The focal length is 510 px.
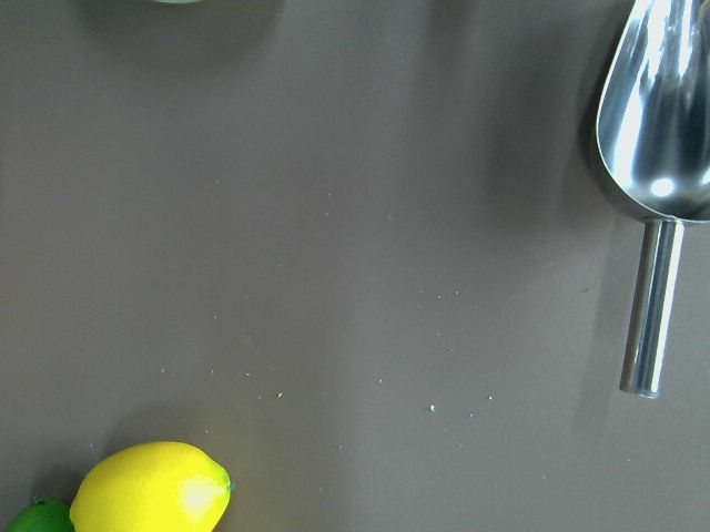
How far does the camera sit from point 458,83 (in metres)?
0.32

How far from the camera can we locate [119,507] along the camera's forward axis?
0.28 metres

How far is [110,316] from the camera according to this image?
1.092ft

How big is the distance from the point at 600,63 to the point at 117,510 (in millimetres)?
384

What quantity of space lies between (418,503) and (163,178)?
266mm

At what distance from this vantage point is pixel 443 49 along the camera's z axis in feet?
1.05

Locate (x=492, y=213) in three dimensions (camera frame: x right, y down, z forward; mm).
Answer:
(85, -32, 322)

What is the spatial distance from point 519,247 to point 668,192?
8.8 centimetres

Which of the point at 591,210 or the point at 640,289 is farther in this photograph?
the point at 591,210

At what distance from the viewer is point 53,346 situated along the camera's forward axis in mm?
335

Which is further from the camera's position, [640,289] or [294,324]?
[294,324]

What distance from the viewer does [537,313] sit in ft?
1.06

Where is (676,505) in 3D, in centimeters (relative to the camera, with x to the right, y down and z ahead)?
(20.5, 15.5, 32.7)

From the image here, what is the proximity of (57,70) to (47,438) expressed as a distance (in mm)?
240

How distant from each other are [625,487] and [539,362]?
0.10 meters

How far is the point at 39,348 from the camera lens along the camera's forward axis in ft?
1.10

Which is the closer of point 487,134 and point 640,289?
point 640,289

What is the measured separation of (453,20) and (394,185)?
0.11 m

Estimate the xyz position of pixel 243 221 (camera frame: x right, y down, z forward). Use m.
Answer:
(-0.072, -0.028, 0.327)

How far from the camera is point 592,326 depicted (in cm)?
32.4

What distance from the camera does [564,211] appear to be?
1.053 ft
